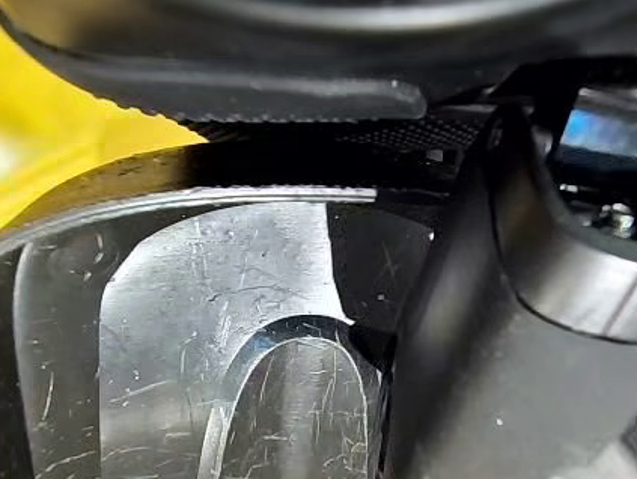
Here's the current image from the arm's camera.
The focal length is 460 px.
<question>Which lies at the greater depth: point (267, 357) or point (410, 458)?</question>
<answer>point (267, 357)</answer>
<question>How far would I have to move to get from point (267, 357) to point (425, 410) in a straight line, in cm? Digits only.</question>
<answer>7.3</answer>
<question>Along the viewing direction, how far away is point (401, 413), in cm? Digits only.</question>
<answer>8.4</answer>
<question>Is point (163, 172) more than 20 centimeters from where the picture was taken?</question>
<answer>no</answer>
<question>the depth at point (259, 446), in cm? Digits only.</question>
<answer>15.0</answer>
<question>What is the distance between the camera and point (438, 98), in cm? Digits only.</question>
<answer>5.9</answer>
